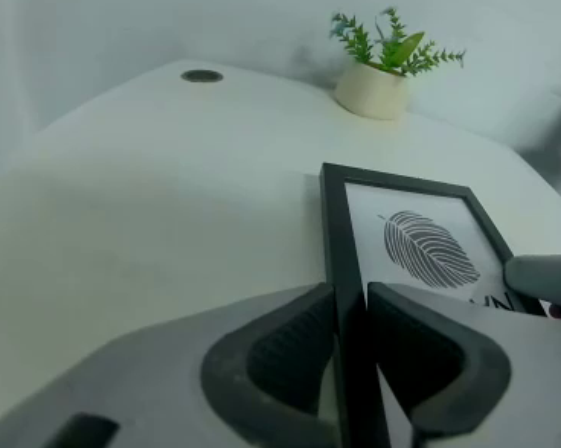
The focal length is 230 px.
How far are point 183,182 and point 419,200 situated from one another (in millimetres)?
181

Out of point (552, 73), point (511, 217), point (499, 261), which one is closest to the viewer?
point (499, 261)

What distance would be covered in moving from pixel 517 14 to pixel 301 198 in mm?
593

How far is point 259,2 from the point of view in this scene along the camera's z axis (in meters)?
0.30

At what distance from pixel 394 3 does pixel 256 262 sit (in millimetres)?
469

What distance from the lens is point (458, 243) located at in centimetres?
13.0

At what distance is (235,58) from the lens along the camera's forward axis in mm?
392

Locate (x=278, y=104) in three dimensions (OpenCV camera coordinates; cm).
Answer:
(-1.0, -16.9, 30.5)

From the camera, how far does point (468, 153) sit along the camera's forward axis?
0.987 feet

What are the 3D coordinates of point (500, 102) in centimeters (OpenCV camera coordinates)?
(51.2, -27.3, 32.7)

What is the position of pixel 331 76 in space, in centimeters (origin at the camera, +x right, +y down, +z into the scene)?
(8.8, -28.9, 38.6)

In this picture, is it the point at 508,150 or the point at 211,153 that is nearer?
the point at 211,153

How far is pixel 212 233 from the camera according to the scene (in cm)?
15.9

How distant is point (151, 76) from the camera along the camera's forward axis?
1.027 feet

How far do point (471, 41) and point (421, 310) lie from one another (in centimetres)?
53.5

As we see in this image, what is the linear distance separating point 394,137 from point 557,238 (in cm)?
28.6

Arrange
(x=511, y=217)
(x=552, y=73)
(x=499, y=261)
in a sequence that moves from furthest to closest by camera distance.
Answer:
(x=552, y=73) → (x=511, y=217) → (x=499, y=261)

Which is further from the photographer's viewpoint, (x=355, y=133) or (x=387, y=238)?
(x=355, y=133)

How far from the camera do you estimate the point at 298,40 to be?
34.6 cm

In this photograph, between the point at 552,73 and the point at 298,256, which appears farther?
the point at 552,73

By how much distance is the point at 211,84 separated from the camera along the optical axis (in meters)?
0.32

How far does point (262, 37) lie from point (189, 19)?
15.5cm

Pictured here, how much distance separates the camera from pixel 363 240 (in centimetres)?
13.2
